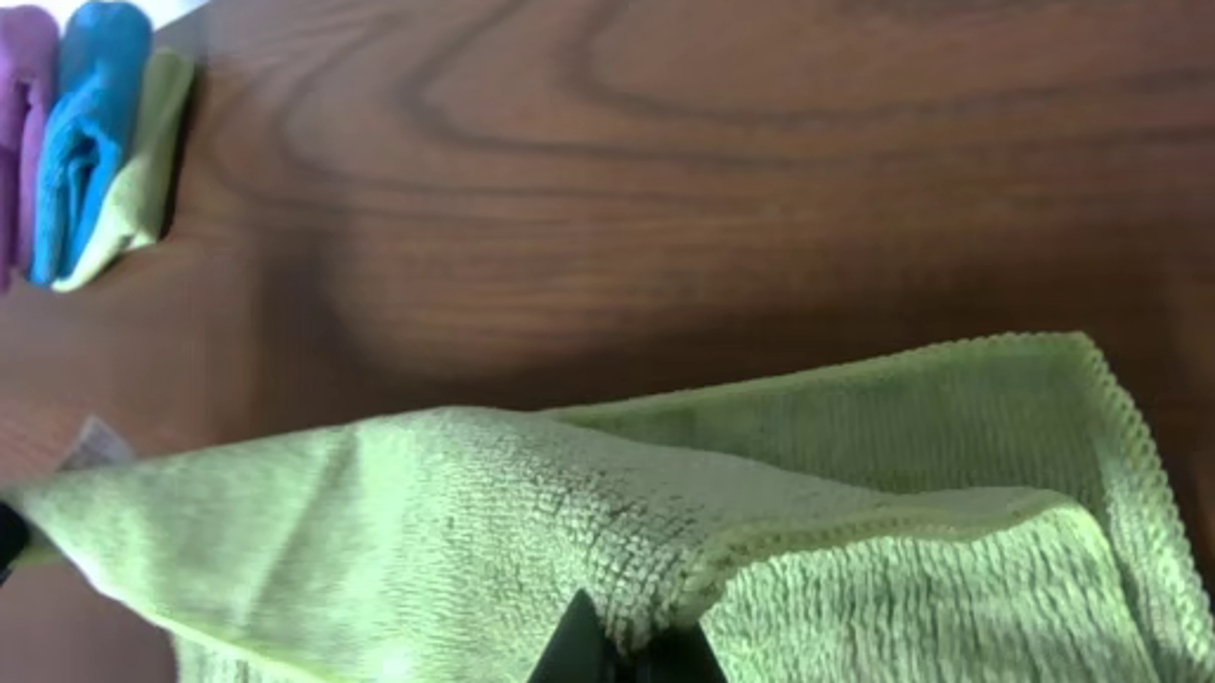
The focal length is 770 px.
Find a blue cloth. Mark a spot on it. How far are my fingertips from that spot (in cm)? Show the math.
Where the fingertips would meet: at (619, 644), depth: about 9.5 cm
Blue cloth: at (105, 43), depth: about 43.8 cm
Ahead = object depth - fingertip depth = 43.8 - 9.5 = 34.3 cm
Right of the fingertips: about -29.8 cm
Down from the fingertips: about -21.9 cm
Distance = sqrt(ahead^2 + right^2 + down^2) = sqrt(34.3^2 + (-29.8)^2 + (-21.9)^2) = 50.4 cm
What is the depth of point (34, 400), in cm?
53.4
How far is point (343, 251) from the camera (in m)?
0.32
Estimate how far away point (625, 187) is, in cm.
22.7
